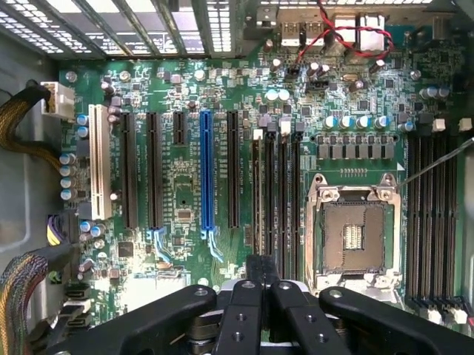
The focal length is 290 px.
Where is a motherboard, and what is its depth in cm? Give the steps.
Pixel: (206, 163)
Endpoints: (61, 184), (462, 164)
Size in the image = sqrt((462 - 61)^2 + (184 - 164)^2) = 401 px
Actual size: about 31.1 cm
Depth = focal length * actual size / size in the image = 290 * 31.1 / 401 = 22.5 cm
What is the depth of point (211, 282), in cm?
23.1
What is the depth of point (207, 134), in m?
0.218
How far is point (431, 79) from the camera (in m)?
0.227
